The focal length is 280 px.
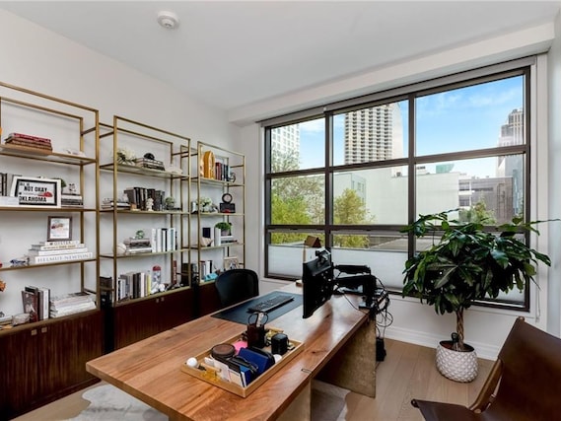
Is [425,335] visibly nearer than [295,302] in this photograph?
No

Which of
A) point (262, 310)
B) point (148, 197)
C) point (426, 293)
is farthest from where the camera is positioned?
point (148, 197)

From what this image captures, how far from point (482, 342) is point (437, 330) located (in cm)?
40

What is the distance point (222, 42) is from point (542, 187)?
321cm

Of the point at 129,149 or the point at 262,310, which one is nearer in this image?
the point at 262,310

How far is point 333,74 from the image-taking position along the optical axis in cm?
317

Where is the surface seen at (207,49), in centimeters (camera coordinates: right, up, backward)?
(-70, 154, -270)

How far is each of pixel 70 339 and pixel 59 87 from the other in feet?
7.02

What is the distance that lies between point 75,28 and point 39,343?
2.54 metres

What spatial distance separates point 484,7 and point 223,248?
147 inches

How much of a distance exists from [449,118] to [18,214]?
4.09 metres

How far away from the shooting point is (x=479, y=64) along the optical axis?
2662mm

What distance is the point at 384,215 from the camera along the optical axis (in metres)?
3.32

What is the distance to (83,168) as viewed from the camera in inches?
103

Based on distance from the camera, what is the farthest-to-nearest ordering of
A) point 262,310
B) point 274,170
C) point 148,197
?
point 274,170, point 148,197, point 262,310

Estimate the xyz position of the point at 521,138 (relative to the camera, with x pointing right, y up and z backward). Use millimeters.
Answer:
(2305, 689, -2664)

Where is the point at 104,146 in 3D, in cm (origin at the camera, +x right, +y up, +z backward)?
(-176, 64, -283)

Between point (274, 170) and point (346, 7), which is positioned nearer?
point (346, 7)

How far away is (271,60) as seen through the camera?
114 inches

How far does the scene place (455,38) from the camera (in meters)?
2.53

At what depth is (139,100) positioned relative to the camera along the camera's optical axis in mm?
3132

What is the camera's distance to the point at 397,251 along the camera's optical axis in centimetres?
323

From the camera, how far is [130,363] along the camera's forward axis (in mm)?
1257
